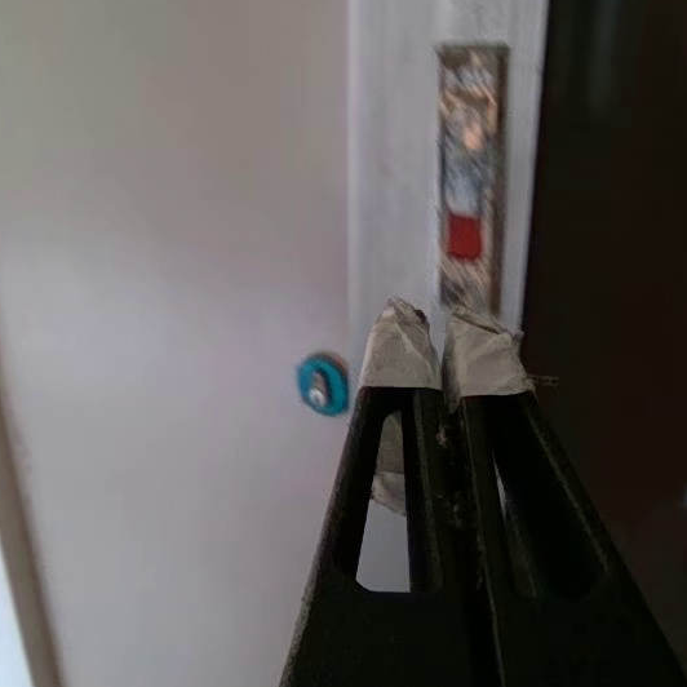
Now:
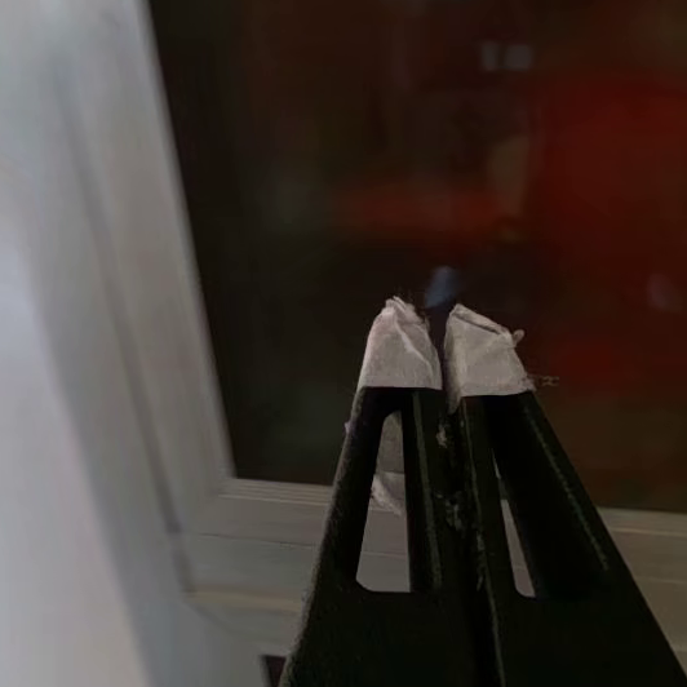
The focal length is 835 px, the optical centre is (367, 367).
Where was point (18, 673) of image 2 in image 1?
out of view
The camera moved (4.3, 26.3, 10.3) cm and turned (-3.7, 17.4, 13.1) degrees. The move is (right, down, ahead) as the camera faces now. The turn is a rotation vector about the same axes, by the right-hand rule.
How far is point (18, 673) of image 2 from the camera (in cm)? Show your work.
Same point in image 1: out of view, so can't triangulate
Estimated depth ≈ 88.3 cm
